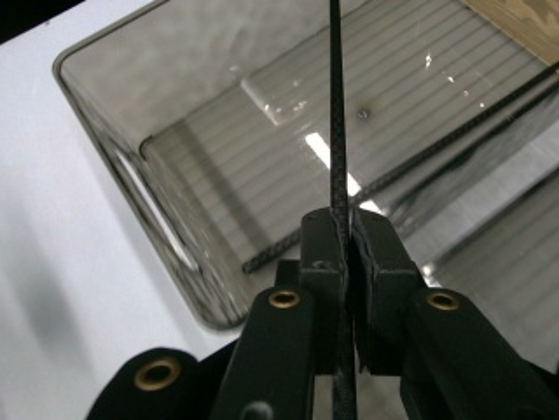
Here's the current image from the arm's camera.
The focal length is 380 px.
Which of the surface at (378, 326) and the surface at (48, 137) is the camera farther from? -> It would be the surface at (48, 137).
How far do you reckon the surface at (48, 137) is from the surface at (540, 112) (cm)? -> Somewhere around 29.2 cm.
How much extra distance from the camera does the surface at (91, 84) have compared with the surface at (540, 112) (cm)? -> 4.5 cm farther.
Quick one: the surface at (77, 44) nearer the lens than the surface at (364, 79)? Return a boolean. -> true
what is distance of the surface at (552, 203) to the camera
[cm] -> Looks like 19.6 cm.
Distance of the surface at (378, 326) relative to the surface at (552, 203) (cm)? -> Roughly 18.0 cm.
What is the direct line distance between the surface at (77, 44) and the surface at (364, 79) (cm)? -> Close to 16.2 cm.
